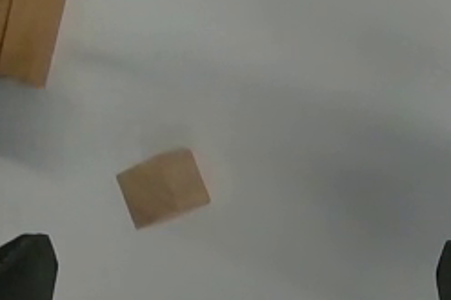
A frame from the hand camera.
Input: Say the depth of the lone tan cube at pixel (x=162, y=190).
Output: 34.3 cm.
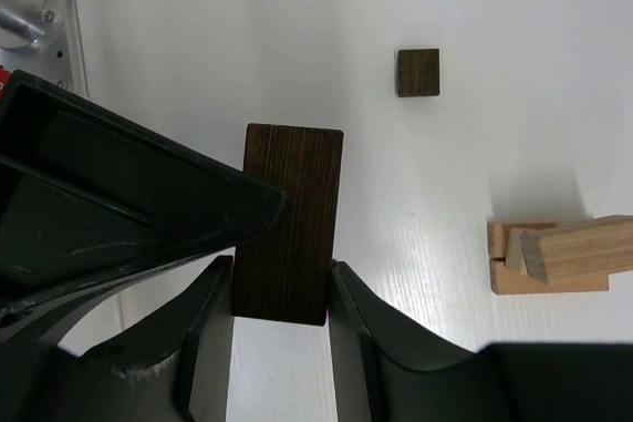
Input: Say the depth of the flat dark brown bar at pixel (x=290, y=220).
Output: 13.2 cm.
